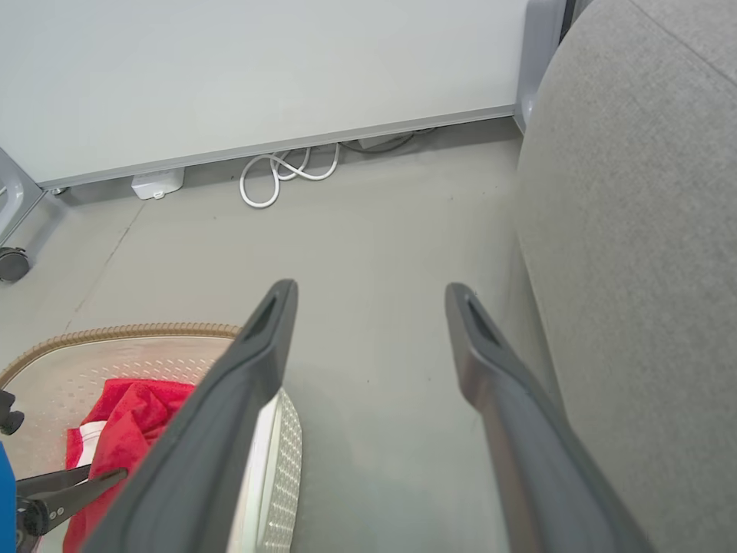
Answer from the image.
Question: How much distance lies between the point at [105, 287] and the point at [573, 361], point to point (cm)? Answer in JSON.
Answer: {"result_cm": 69.6}

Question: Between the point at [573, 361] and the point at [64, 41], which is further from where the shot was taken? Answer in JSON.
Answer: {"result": "point at [64, 41]"}

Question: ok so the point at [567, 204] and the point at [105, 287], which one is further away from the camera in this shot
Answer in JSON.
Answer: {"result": "point at [105, 287]"}

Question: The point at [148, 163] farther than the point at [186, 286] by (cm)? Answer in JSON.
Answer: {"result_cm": 10.3}

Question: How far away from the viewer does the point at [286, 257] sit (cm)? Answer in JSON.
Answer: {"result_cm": 60.3}

